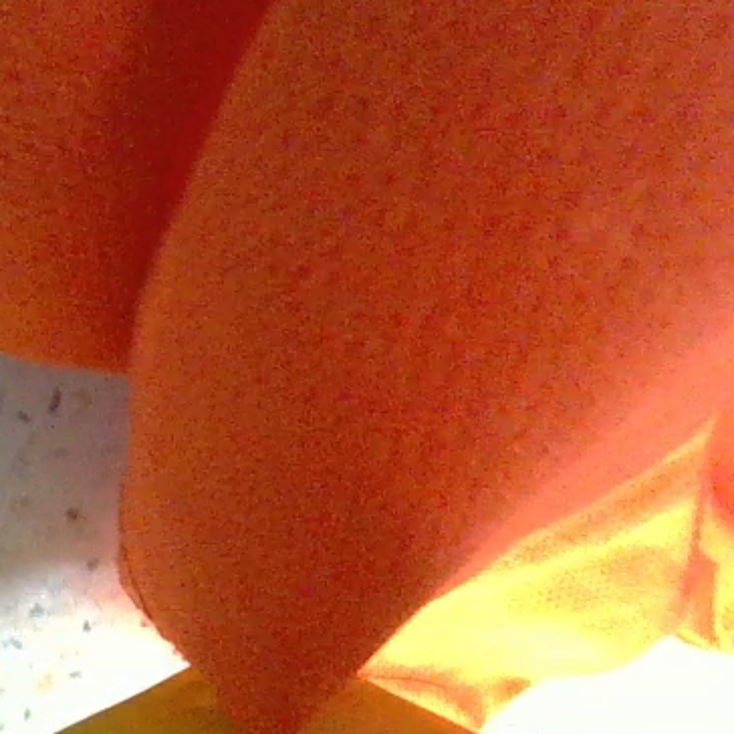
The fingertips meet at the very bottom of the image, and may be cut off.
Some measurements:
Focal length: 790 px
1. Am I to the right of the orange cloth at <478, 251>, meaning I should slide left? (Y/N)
N
